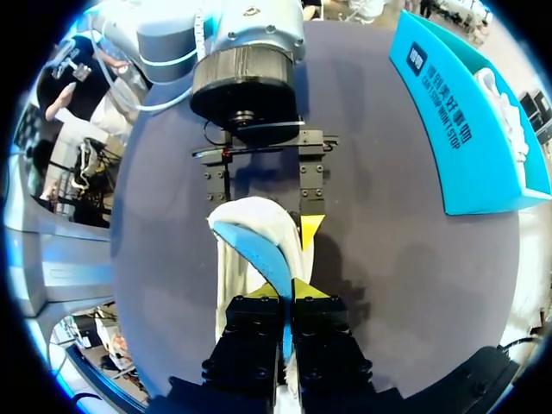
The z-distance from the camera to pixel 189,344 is 20 cm.
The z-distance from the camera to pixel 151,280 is 23 cm.
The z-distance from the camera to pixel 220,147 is 15 cm.
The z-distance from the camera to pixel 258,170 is 23 cm.
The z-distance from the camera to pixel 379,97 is 23 cm.
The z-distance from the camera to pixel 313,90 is 25 cm.
